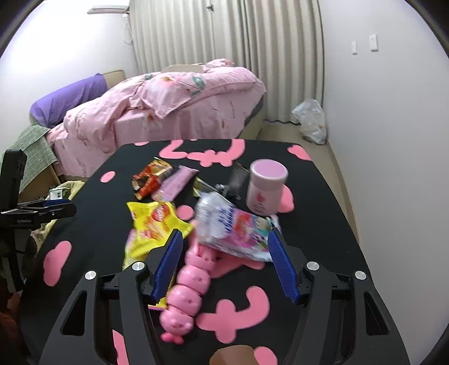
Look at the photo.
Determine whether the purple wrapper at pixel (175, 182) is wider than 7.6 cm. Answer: No.
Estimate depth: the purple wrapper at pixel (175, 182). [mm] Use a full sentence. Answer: The depth of the purple wrapper at pixel (175, 182) is 271 mm.
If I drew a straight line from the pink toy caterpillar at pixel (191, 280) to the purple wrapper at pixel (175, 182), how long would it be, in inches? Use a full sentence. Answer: In the real scene, the pink toy caterpillar at pixel (191, 280) and the purple wrapper at pixel (175, 182) are separated by 6.5 in, point to point.
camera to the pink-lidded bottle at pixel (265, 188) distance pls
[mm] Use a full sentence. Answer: The distance between the lens and the pink-lidded bottle at pixel (265, 188) is 221 mm.
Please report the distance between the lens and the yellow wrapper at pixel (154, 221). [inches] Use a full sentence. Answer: The yellow wrapper at pixel (154, 221) has a depth from the camera of 8.1 in.
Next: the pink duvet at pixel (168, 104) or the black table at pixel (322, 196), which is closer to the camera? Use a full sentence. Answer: Between the black table at pixel (322, 196) and the pink duvet at pixel (168, 104), the nearer to the camera turns out to be the black table.
